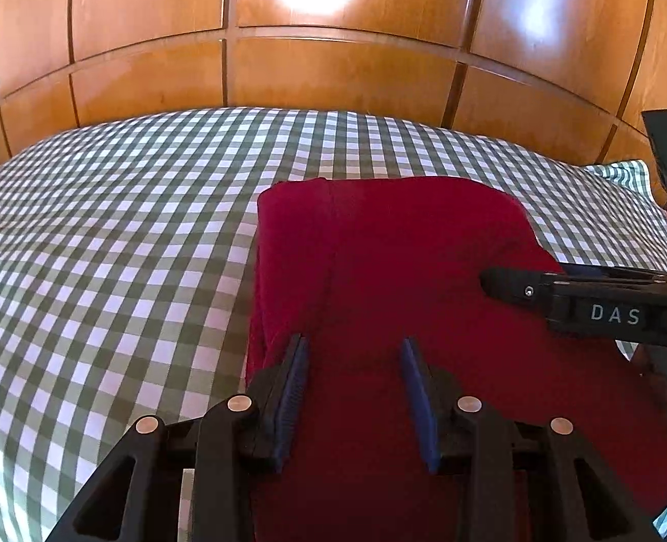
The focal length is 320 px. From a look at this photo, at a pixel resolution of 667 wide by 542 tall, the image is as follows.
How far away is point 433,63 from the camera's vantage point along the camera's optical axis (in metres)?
0.40

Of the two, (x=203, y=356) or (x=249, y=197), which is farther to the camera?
(x=249, y=197)

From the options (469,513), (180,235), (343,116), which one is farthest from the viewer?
(343,116)

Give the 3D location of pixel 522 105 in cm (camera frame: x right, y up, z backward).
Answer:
(32.8, 29.5, -42.3)

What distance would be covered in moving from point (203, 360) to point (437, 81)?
1.635 ft

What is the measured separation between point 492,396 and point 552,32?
582 mm

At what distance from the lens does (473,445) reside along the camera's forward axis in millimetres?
61

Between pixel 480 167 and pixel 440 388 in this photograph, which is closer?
pixel 440 388

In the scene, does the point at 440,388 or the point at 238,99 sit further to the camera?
the point at 238,99

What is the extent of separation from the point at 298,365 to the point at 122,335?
0.13 metres

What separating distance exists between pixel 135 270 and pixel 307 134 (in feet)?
0.83

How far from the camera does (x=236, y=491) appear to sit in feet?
0.16

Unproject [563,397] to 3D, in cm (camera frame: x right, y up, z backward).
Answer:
(10.0, -5.7, -10.2)

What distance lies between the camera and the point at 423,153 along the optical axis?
0.34 meters

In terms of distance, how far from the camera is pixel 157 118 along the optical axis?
0.39 m

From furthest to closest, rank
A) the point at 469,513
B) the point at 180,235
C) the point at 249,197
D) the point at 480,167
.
1. the point at 480,167
2. the point at 249,197
3. the point at 180,235
4. the point at 469,513

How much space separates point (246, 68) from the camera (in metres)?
0.41

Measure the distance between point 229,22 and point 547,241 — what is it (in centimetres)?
52.6

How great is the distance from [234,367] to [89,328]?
4.25 inches

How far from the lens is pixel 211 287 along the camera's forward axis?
189 mm

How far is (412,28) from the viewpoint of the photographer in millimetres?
359

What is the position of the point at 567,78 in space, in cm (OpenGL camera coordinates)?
(41.7, 35.0, -36.6)

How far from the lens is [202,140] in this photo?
1.104 ft
